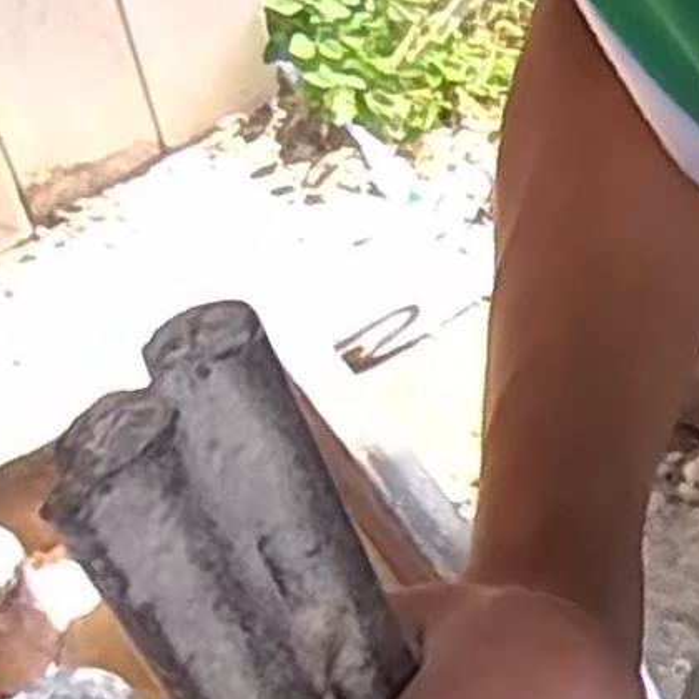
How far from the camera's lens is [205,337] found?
0.530 feet

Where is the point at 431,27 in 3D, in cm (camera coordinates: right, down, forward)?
(6.3, -25.1, 93.0)

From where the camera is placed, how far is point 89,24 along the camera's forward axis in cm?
82.6

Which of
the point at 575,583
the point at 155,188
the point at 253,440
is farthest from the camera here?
the point at 155,188

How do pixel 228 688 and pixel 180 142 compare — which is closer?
pixel 228 688

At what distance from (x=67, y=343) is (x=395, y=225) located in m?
0.22

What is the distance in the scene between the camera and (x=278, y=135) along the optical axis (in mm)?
903

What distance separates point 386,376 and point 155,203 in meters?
0.23

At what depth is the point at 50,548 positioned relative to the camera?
601 mm

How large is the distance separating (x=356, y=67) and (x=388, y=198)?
0.10m

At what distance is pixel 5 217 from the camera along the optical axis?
85.5 centimetres

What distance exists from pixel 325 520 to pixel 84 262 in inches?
27.38

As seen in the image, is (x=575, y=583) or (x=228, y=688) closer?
(x=228, y=688)

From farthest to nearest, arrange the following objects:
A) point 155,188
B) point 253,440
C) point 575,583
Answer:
point 155,188
point 575,583
point 253,440

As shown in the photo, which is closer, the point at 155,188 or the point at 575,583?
the point at 575,583

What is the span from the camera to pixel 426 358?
74.8 centimetres

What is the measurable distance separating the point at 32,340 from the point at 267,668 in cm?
67.1

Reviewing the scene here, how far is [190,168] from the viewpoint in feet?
2.93

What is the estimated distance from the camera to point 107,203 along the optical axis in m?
0.86

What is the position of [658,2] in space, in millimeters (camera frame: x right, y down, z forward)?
(61, -69, 233)

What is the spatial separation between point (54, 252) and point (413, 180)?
247mm

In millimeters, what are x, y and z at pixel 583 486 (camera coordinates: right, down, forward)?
(52, 30, 270)

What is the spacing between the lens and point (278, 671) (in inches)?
6.83
